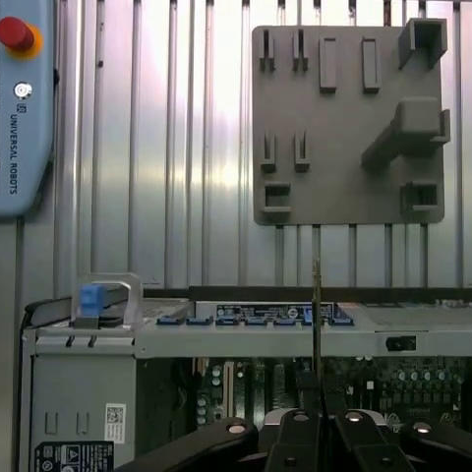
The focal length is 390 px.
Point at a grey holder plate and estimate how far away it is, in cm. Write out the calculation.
Pixel: (351, 122)
Edges: (351, 27), (351, 223)
Apparent size = 223 - 27 = 196 px
Actual size: about 21.7 cm
Distance from the camera = focal length * actual size / apparent size = 390 * 21.7 / 196 = 43.2 cm
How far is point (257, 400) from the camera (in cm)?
39.8
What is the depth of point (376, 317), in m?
0.314
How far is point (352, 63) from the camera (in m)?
0.423
